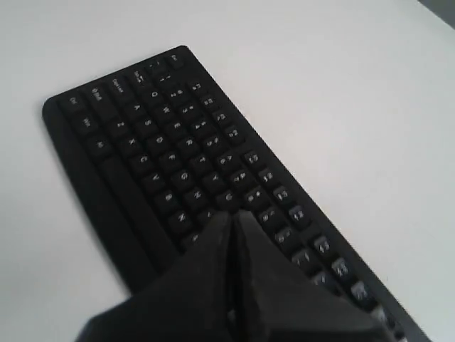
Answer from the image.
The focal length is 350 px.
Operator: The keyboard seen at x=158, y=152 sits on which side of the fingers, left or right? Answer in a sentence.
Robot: For alignment with the keyboard seen at x=158, y=152, the direction of travel is left.
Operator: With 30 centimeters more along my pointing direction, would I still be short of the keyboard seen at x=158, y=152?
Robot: no
